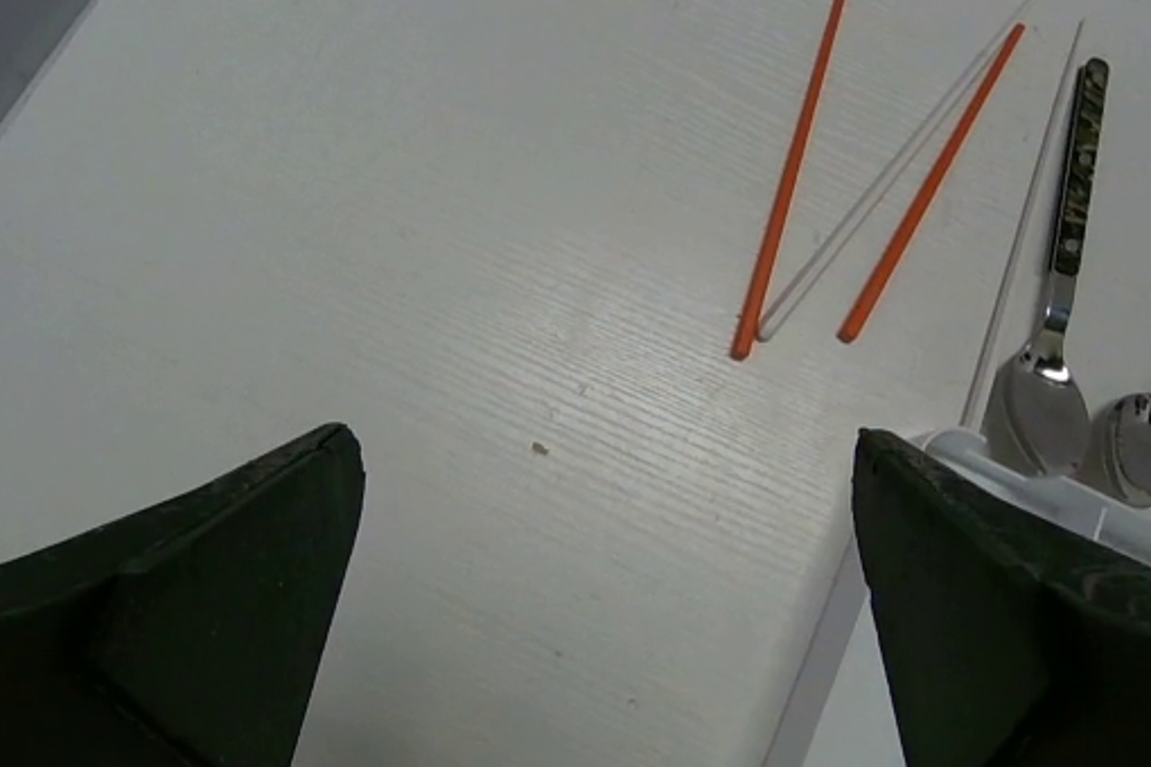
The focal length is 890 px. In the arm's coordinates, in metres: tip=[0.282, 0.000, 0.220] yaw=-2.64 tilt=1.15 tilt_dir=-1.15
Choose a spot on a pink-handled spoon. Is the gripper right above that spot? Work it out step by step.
Pink-handled spoon: pixel (1140, 441)
Going straight down, the gripper lands at: (529, 523)
Offset right in the image ≈ 0.256 m
Offset up in the image ≈ 0.036 m
Image right, in the arm's axes = (cos(yaw), sin(yaw)) = (cos(-2.64), sin(-2.64)) = (-0.877, -0.481)
Image up, in the arm's axes = (-sin(yaw), cos(yaw)) = (0.481, -0.877)
Move = offset right * image right + offset up * image up = 0.256 * (-0.877, -0.481) + 0.036 * (0.481, -0.877) = (-0.207, -0.155) m
Target = tip + move = (0.282, 0.000) + (-0.207, -0.155) = (0.075, -0.155) m
Length of the move = sqrt((-0.207)^2 + (-0.155)^2) = 0.259 m
Lined up (within 0.02 m)? 0.259 >= 0.02, so no
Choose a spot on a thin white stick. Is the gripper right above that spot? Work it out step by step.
Thin white stick: pixel (820, 260)
Going straight down, the gripper lands at: (529, 523)
Offset right in the image ≈ 0.123 m
Offset up in the image ≈ 0.115 m
Image right, in the arm's axes = (cos(yaw), sin(yaw)) = (cos(-2.64), sin(-2.64)) = (-0.877, -0.481)
Image up, in the arm's axes = (-sin(yaw), cos(yaw)) = (0.481, -0.877)
Move = offset right * image right + offset up * image up = 0.123 * (-0.877, -0.481) + 0.115 * (0.481, -0.877) = (-0.053, -0.160) m
Target = tip + move = (0.282, 0.000) + (-0.053, -0.160) = (0.229, -0.160) m
Length of the move = sqrt((-0.053)^2 + (-0.160)^2) = 0.169 m
Lined up (within 0.02 m)? 0.169 >= 0.02, so no
